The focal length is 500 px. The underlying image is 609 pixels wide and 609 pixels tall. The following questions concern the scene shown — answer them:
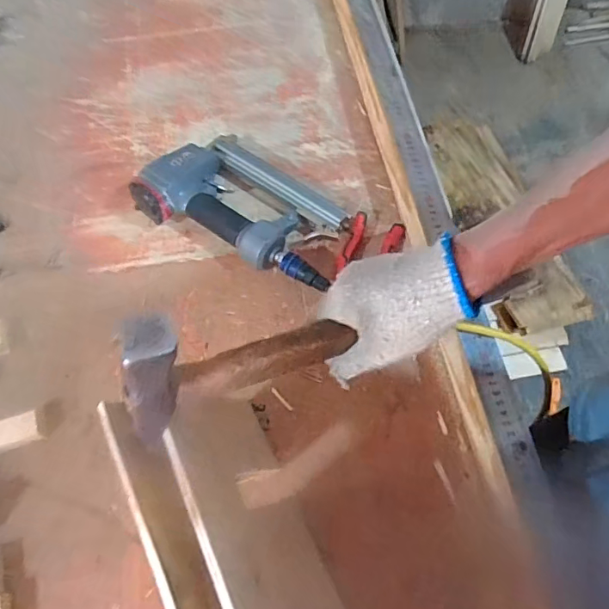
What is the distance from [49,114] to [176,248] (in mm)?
315

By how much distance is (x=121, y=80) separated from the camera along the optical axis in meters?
0.77

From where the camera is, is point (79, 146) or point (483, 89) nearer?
point (79, 146)

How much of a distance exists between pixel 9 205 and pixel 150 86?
0.27m

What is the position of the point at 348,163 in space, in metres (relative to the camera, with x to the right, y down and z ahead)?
(0.061, -0.192, 0.688)

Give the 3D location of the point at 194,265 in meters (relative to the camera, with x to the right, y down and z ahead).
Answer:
(-0.136, -0.048, 0.623)

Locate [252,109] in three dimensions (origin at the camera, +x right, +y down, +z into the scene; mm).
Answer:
(-77, -288, 744)

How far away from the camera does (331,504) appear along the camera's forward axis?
0.49 metres

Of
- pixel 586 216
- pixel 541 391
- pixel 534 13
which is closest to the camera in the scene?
pixel 586 216

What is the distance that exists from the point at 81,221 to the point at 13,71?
12.40 inches

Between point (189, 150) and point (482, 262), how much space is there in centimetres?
43.2

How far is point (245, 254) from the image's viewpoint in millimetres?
588

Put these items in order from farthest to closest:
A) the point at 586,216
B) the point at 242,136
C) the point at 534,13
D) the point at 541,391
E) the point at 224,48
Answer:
the point at 534,13 → the point at 224,48 → the point at 242,136 → the point at 541,391 → the point at 586,216

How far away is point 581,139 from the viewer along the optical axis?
5.832 ft

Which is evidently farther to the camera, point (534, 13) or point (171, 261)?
point (534, 13)

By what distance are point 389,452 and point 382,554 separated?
0.309 ft

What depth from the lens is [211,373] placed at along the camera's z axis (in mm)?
335

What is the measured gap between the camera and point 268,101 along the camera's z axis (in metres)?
0.75

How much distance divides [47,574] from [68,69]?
707 mm

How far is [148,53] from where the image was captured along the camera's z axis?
31.39 inches

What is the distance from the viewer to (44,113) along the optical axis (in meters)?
0.74

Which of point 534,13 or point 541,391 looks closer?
point 541,391

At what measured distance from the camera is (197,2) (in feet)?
2.80
